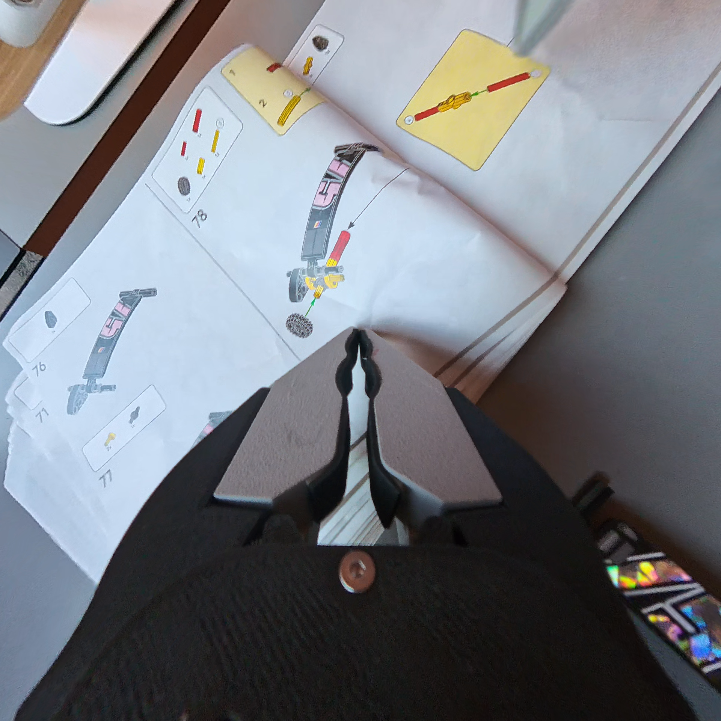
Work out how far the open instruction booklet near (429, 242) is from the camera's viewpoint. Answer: 13.4 cm
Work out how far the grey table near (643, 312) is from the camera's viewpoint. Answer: 13.5 cm
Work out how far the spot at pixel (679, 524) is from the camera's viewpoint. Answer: 12.7 cm
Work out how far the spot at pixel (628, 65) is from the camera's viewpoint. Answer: 14.1 cm
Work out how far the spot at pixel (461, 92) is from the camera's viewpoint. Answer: 15.2 cm
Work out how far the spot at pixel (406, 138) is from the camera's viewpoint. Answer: 15.5 cm
